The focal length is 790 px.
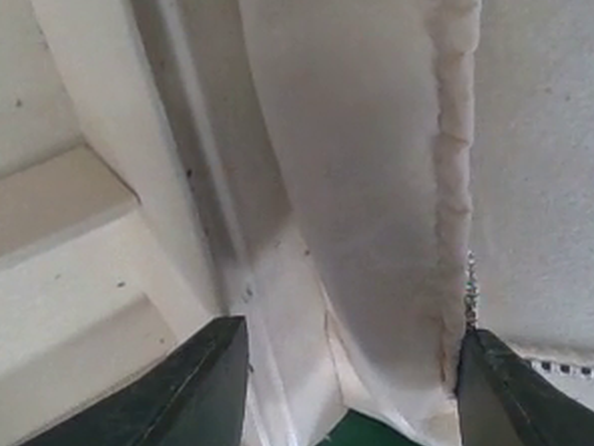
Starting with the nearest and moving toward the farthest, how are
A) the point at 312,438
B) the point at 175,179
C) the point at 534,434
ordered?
the point at 534,434 → the point at 175,179 → the point at 312,438

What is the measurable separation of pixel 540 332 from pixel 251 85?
6.3cm

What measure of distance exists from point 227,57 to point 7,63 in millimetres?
65

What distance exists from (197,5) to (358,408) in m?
0.108

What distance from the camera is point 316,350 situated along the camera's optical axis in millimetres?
175

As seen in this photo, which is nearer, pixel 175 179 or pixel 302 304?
pixel 175 179

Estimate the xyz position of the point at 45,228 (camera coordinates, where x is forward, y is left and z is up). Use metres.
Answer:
(0.160, 0.050, -0.001)

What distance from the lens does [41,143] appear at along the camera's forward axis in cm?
17.9

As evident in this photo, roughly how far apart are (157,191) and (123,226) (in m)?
0.050

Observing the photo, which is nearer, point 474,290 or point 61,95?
point 474,290

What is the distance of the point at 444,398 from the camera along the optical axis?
15.3 centimetres

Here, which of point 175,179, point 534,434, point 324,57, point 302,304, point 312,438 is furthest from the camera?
point 312,438

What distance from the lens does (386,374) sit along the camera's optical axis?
0.158 m

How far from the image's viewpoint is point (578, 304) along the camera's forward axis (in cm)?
12.0

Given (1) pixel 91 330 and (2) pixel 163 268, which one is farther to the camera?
(1) pixel 91 330

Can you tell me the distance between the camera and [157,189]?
15.0cm

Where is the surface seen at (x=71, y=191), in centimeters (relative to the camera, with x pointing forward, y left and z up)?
(17.0, 4.7, 0.6)

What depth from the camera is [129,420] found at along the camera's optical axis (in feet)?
0.308

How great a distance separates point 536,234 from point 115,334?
129 millimetres

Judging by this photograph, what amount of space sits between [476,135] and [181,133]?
4.8cm

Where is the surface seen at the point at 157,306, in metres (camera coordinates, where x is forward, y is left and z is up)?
(0.211, 0.037, -0.022)

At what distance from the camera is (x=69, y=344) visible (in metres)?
0.206

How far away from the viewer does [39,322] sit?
0.199m
